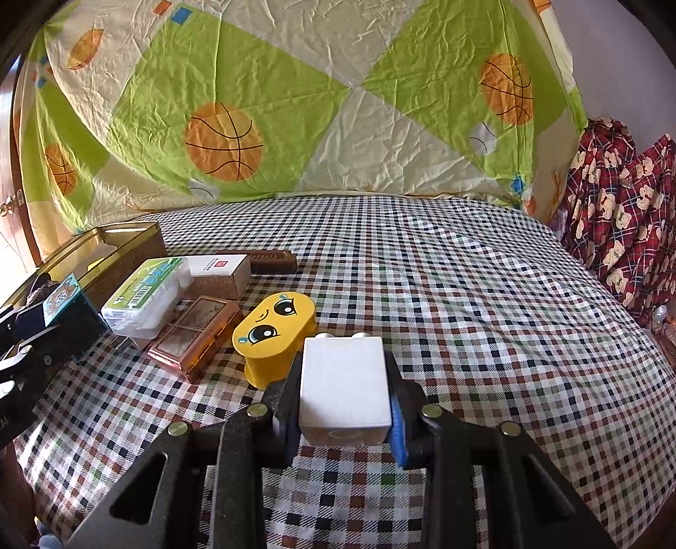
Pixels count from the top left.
Depth comparison between point <515, 181> and point <422, 329>: which is farther?
Point <515, 181> is further away.
Tell me if point <136, 434> is farther away than point <189, 429>. Answer yes or no.
yes
How much extra depth does point <348, 229> have over point <481, 409> (centimetres)?
Point <348, 229> is farther by 23 centimetres.
is the camera less than 8 centimetres away from point <156, 372>
Answer yes or no.
no
Roughly how far is point <348, 229> from point <136, 434> in the actual scene (centimetres)?
Estimated: 33 centimetres.
